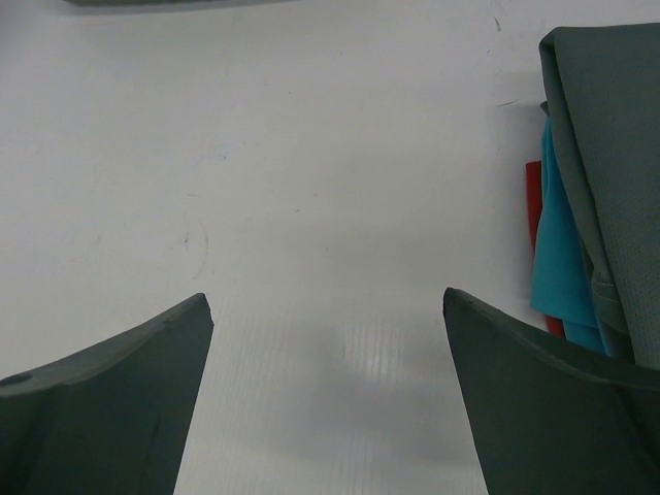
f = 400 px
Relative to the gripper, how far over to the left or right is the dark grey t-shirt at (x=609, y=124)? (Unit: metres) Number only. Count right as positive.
0.117

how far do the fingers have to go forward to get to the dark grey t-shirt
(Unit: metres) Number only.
0.066

